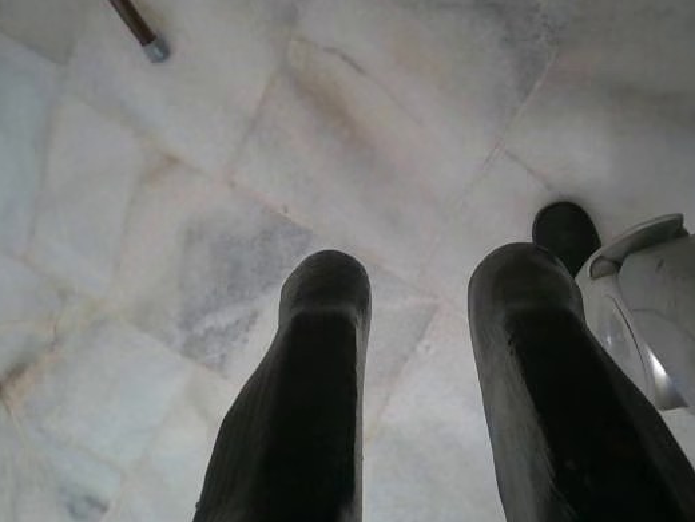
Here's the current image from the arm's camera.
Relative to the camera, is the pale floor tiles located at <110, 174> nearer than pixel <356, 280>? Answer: No.
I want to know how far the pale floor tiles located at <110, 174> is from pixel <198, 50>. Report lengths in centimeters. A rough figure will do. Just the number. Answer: 20
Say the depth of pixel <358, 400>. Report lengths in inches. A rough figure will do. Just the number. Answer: 3
